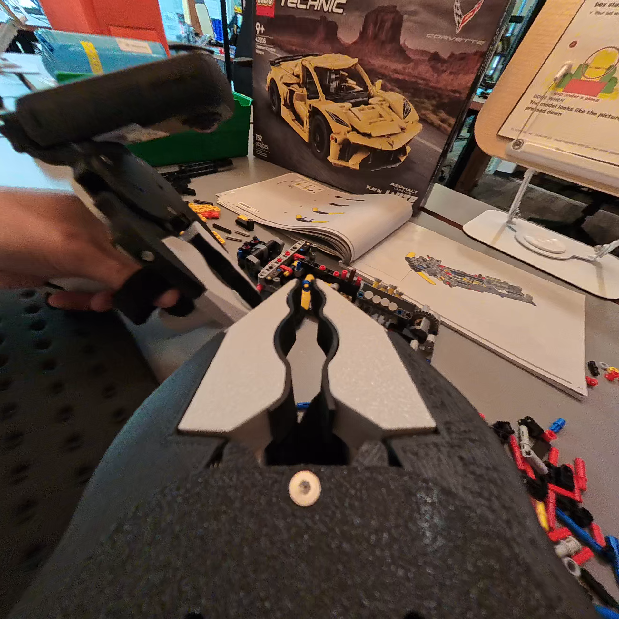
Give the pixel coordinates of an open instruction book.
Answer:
(318,214)

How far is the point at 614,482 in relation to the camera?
189 millimetres

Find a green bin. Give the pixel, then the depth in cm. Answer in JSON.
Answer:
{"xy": [201, 144], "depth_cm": 50.5}

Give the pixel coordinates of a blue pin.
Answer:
(305, 283)

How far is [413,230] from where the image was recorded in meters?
0.420

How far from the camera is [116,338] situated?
0.203m

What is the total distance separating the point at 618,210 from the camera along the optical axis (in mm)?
2334

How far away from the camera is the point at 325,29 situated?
0.393m

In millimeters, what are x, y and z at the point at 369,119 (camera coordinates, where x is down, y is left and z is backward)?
(-309, -98, -423)

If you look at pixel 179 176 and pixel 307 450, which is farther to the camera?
pixel 179 176

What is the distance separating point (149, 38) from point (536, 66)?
1.402 meters

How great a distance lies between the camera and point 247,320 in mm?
102

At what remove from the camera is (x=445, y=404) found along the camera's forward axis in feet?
0.229

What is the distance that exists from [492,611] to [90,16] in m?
1.587

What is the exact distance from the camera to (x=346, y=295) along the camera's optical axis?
275mm

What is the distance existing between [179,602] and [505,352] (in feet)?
1.016

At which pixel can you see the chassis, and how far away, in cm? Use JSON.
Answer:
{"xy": [378, 301], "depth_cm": 24.3}

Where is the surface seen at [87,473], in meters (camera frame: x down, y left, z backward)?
(0.089, 0.120, -0.141)

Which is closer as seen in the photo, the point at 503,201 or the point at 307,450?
the point at 307,450

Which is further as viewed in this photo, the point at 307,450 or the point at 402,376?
the point at 307,450

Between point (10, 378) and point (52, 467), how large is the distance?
7.6 centimetres
